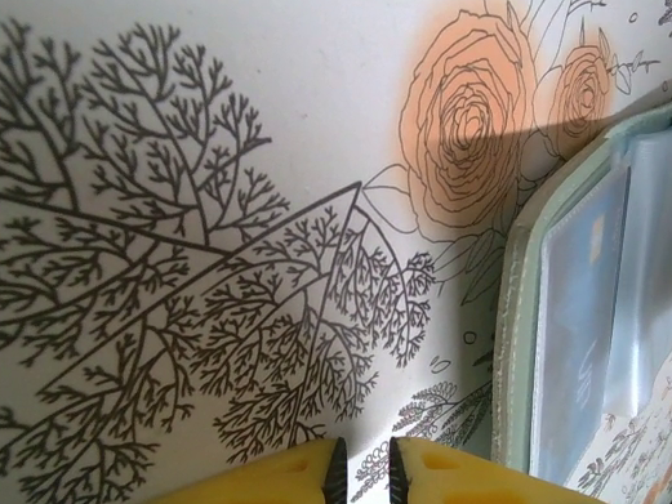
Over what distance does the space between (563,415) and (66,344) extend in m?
0.11

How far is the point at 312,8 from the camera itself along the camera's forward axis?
0.07 metres

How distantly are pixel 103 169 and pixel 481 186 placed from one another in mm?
70

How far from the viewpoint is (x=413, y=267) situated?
0.09 m

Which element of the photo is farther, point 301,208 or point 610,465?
point 610,465

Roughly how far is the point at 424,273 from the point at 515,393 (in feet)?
0.10

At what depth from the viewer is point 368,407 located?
0.311 ft

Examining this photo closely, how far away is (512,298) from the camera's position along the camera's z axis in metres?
0.09

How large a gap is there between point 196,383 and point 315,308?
0.02m

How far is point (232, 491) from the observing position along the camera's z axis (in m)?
0.07

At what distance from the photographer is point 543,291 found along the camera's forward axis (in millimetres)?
94

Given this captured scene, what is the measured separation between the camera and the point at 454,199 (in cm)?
9.5

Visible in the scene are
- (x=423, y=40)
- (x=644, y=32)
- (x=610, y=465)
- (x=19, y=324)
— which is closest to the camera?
(x=19, y=324)

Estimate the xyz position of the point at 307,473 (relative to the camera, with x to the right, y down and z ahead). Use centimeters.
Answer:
(-0.4, 3.3, 7.4)

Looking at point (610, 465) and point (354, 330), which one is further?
point (610, 465)

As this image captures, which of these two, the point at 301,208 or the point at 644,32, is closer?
the point at 301,208

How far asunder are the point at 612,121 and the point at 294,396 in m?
0.11

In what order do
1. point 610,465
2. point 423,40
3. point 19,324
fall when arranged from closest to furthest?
1. point 19,324
2. point 423,40
3. point 610,465

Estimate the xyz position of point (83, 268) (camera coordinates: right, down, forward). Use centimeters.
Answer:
(-2.7, 0.2, 5.6)

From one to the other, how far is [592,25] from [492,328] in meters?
0.07

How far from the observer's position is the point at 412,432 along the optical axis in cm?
10.7

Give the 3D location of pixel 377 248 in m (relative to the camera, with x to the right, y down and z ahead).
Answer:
(0.007, -0.001, 0.085)

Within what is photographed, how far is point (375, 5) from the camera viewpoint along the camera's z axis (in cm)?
7.2
